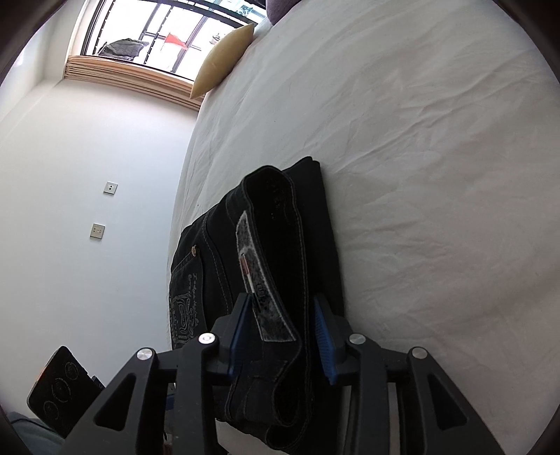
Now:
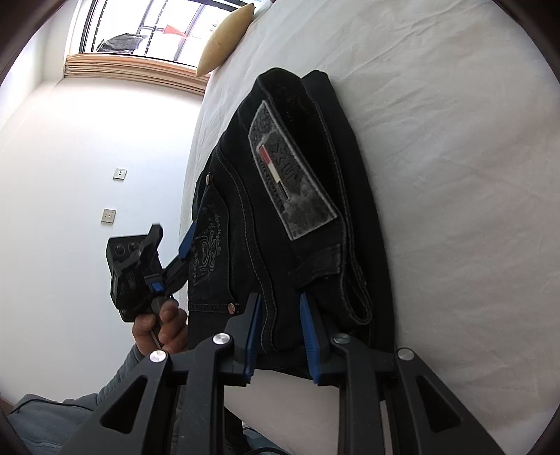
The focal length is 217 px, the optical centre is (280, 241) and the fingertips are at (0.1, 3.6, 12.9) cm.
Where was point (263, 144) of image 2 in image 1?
[243, 253]
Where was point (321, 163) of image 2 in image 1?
[292, 286]
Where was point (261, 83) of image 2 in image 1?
[244, 189]
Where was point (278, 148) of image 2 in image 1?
[253, 266]
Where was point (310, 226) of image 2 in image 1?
[275, 338]
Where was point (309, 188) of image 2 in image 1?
[275, 312]
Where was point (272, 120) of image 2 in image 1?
[249, 238]
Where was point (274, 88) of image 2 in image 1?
[263, 185]
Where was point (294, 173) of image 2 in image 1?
[264, 293]
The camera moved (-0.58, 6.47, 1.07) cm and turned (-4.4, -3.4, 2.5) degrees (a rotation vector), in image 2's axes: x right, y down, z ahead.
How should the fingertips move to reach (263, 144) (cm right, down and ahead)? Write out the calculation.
Same point in image 1: (243, 253)
Lens distortion: too large to triangulate
Depth by eye: about 12.8 cm
Right of the camera: about -1.1 cm
Down from the camera: about -6.2 cm
From the fingertips = (right, down, depth) - fingertips = (-1.1, -6.2, 12.8) - (0.1, 3.6, 12.9) = (-1.2, -9.8, -0.1) cm
Between the fingers? no
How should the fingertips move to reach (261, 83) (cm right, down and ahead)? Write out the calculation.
Same point in image 1: (244, 189)
Lens distortion: too large to triangulate
Depth by eye: about 11.6 cm
Right of the camera: about -1.3 cm
Down from the camera: about -10.6 cm
From the fingertips = (right, down, depth) - fingertips = (-1.3, -10.6, 11.6) - (0.1, 3.6, 12.9) = (-1.4, -14.2, -1.3) cm
Between the fingers? no
